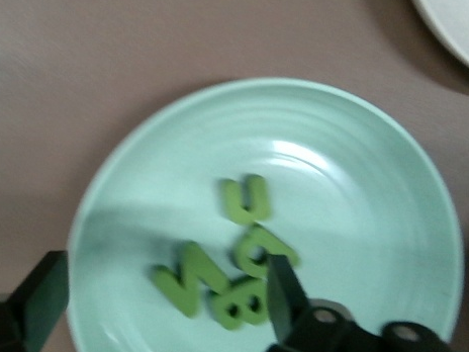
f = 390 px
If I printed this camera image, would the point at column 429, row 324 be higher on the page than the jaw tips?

No.

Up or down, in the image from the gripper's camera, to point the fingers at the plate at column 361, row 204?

Up.

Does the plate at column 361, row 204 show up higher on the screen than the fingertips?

Yes.

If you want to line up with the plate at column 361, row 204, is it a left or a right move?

Right.

